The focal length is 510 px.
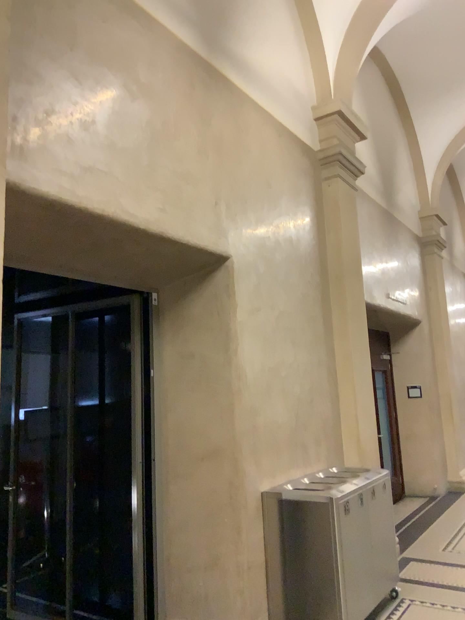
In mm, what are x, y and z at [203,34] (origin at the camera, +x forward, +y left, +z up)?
(3951, 215, 2069)

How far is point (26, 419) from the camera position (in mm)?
4512

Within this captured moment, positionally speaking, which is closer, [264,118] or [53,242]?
[53,242]

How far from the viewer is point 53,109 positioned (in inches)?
103

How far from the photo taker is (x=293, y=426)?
14.1ft

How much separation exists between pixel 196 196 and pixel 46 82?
1.26 meters

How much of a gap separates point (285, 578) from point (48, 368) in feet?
8.76

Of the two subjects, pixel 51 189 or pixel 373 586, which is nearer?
pixel 51 189

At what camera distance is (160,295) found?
3.97 m

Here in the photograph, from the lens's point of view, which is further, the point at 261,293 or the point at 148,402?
the point at 261,293

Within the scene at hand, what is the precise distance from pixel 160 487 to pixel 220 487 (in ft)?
1.53

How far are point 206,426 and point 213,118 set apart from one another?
231 centimetres

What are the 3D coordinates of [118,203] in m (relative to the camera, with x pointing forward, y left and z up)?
(2.95, 0.65, 0.57)

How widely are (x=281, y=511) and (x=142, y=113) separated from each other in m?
2.95

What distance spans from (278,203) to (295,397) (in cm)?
172

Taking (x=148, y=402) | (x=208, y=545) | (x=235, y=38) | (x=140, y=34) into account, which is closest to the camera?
(x=140, y=34)

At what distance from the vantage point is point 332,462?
16.0ft

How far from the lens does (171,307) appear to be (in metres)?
3.93

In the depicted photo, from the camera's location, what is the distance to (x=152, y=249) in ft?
10.9

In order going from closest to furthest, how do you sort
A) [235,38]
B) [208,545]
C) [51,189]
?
1. [51,189]
2. [208,545]
3. [235,38]

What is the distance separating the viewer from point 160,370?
3900mm

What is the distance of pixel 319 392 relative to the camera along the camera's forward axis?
15.8 ft

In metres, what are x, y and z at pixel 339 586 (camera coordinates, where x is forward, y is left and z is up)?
(3.41, -0.71, -1.88)
